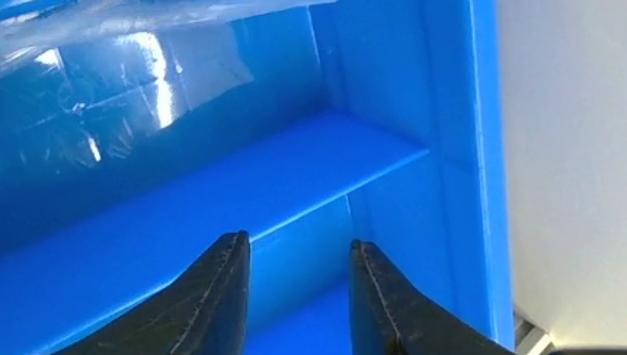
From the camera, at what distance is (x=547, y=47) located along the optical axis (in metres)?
0.21

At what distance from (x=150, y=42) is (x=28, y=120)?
0.05 m

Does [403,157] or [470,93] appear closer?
[470,93]

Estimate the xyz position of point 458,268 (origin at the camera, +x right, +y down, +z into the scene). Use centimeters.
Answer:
(5.1, 3.2, 22.3)

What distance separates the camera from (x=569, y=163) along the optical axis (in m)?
0.25

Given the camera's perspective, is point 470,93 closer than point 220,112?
Yes

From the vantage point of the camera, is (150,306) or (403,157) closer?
(150,306)

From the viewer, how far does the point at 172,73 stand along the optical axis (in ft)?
0.70

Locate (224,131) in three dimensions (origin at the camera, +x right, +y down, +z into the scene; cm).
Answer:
(-3.3, -1.7, 23.1)

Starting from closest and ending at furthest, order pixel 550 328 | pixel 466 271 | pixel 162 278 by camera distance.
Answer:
1. pixel 162 278
2. pixel 466 271
3. pixel 550 328

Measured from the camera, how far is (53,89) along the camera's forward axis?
19.4 cm

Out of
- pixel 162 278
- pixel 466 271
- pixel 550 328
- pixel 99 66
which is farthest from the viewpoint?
pixel 550 328

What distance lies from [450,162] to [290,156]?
0.06m

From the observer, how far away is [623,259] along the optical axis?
269 millimetres

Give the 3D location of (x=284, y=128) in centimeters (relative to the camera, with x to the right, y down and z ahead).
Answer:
(-1.1, -1.9, 24.3)

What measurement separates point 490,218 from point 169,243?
101 mm

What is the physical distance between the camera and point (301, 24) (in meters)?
0.23

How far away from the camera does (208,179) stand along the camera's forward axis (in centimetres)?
21.9

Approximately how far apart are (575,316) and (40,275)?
0.931ft

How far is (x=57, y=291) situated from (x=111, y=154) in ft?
0.17

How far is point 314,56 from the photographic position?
24.1 cm

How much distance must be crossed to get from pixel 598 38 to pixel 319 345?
153 millimetres

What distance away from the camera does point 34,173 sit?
0.650 ft
